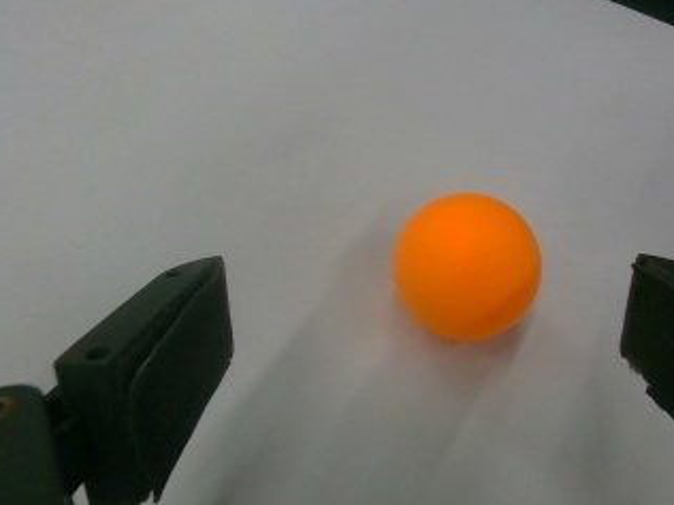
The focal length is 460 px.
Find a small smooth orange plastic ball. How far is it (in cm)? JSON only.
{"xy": [468, 261], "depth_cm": 11.0}
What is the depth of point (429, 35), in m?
0.233
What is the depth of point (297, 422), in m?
0.117
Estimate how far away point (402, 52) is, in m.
0.222
